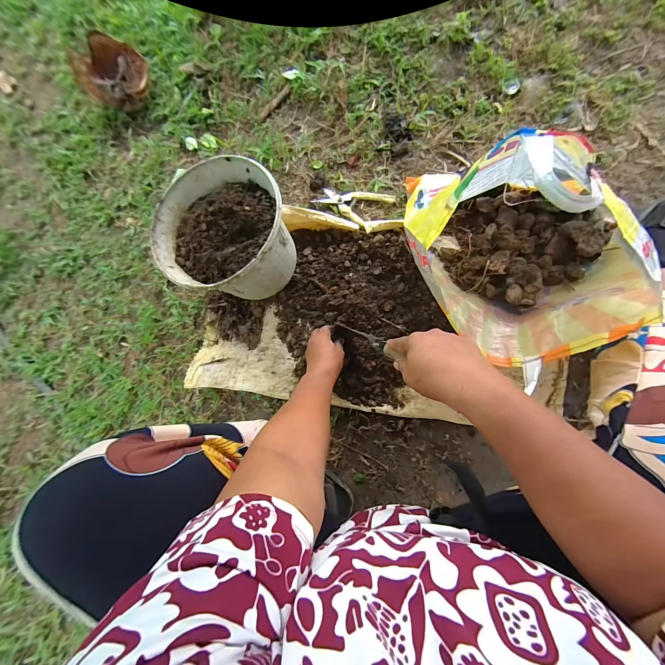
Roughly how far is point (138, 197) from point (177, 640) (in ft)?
2.805

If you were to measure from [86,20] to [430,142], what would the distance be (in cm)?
97.6

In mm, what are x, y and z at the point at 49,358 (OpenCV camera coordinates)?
(-662, 60, 688)

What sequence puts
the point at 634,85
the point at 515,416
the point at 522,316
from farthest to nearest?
1. the point at 634,85
2. the point at 522,316
3. the point at 515,416

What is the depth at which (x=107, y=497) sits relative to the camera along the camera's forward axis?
24.6 centimetres

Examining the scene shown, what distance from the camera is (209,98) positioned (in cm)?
74.4

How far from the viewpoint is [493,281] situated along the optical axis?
1.789 ft

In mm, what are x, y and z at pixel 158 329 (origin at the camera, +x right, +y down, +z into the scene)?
(-392, -7, 661)

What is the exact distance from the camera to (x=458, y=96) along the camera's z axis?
0.658 meters

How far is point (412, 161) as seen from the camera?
2.158 feet

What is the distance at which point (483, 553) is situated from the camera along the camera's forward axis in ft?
0.665

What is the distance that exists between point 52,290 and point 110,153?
0.380m

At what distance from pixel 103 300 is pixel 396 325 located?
26.77 inches

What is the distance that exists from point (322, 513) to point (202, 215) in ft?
1.462

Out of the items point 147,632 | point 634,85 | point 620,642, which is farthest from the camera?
point 634,85

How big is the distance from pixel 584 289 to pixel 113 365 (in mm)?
955

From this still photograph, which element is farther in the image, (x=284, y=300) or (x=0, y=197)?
(x=0, y=197)

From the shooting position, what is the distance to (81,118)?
0.768m

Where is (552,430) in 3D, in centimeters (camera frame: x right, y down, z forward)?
(17.6, 7.8, 23.4)

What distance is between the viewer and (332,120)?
27.55 inches

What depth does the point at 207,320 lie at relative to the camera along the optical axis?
0.648m

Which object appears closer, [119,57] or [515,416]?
[515,416]

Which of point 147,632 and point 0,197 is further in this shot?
point 0,197
